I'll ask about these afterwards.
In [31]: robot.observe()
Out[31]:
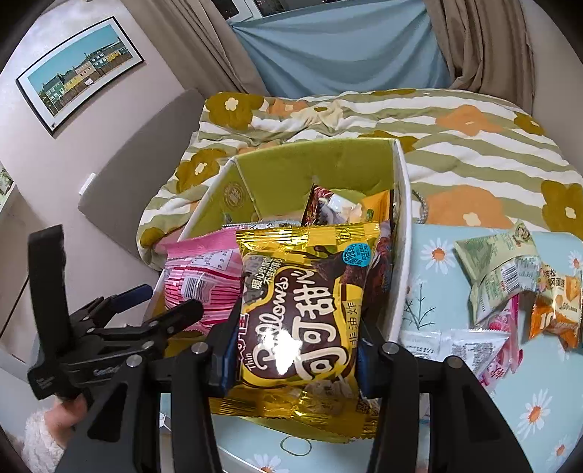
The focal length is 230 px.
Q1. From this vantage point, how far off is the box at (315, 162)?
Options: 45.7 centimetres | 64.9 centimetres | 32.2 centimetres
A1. 32.2 centimetres

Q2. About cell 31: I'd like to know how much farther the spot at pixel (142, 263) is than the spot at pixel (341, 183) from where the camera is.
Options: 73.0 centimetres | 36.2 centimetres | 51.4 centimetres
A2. 73.0 centimetres

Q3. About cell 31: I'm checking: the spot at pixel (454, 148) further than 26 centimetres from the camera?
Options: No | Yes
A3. Yes

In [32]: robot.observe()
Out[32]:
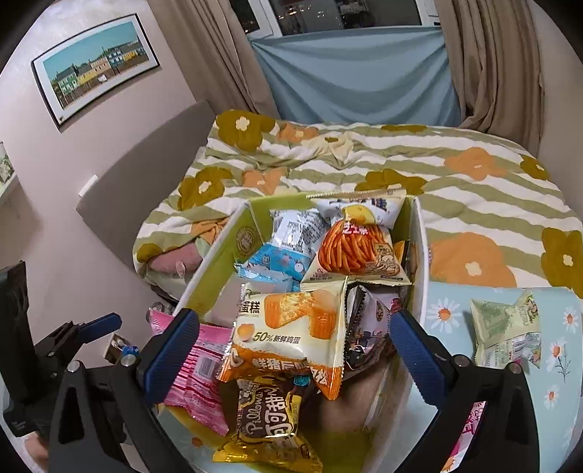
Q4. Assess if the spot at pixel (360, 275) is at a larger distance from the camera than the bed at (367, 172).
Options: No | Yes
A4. No

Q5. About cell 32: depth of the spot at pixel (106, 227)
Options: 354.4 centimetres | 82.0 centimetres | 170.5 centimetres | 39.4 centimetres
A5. 82.0 centimetres

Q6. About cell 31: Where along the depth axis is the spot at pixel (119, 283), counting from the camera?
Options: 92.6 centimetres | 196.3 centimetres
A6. 92.6 centimetres

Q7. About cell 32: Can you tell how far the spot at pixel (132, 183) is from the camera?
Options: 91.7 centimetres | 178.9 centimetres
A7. 91.7 centimetres

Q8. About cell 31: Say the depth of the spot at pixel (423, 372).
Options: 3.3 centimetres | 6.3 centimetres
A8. 6.3 centimetres

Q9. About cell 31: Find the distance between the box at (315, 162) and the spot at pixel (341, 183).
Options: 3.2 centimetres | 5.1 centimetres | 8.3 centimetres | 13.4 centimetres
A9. 5.1 centimetres

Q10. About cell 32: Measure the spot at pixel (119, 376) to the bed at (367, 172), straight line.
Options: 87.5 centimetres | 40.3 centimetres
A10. 87.5 centimetres

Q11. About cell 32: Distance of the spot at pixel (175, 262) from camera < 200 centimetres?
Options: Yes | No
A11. Yes

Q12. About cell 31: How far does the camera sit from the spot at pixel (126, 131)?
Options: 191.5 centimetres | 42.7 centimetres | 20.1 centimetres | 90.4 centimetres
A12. 90.4 centimetres

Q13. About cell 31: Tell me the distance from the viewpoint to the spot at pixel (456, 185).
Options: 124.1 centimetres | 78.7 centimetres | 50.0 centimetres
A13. 50.0 centimetres

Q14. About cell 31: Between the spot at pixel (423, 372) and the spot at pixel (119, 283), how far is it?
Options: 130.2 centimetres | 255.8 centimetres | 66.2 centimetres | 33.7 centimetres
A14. 130.2 centimetres

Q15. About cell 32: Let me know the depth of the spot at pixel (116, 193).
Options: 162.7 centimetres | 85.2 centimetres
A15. 85.2 centimetres

